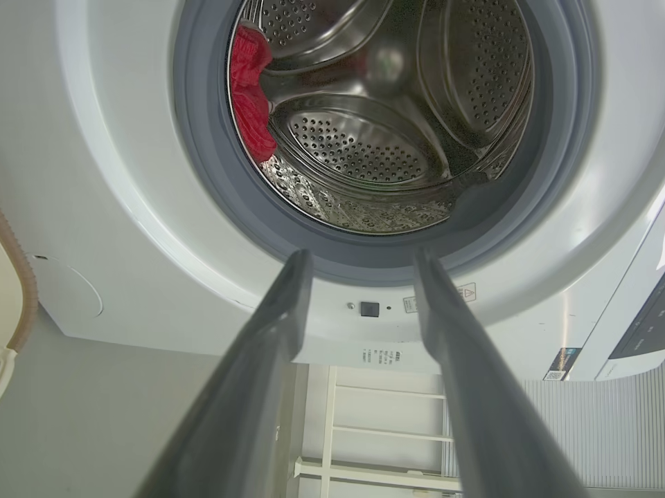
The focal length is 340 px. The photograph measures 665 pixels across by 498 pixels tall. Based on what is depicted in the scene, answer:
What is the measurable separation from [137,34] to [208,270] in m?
0.238

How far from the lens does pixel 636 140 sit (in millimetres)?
244

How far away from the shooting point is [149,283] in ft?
1.376

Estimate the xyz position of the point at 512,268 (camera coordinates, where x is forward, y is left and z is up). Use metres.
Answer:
(0.338, -0.187, -0.021)

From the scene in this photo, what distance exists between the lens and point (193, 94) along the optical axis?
29.7 centimetres

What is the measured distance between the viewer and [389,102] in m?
0.634

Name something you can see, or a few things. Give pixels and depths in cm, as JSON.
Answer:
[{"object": "clothes", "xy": [250, 96], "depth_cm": 44.6}]

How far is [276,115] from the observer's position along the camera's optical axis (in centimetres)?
69.6

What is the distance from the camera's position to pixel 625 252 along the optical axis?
28.7 centimetres

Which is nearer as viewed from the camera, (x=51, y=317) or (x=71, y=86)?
(x=71, y=86)

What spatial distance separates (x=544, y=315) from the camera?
1.128 feet

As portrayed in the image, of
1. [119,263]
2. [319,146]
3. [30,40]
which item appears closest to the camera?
[30,40]

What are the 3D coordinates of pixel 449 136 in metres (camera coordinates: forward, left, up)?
(0.643, -0.230, 0.222)

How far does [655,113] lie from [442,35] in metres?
0.406

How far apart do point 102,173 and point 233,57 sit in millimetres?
181

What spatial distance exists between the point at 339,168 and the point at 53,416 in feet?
2.129

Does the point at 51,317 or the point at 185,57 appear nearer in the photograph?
the point at 185,57

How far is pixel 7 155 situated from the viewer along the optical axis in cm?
34.7
